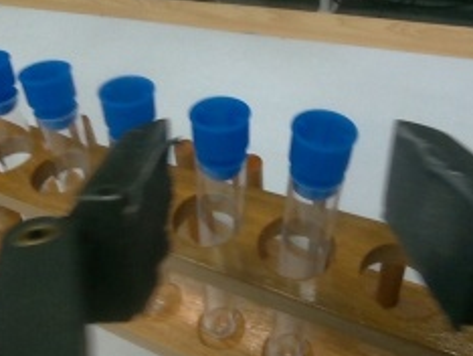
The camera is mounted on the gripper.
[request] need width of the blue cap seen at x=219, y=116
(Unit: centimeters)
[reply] 1.4 cm or so.
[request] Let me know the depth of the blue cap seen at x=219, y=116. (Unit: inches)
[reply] I'd say 4.7 in.
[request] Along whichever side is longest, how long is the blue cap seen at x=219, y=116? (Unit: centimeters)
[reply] Roughly 2.2 cm at its longest.
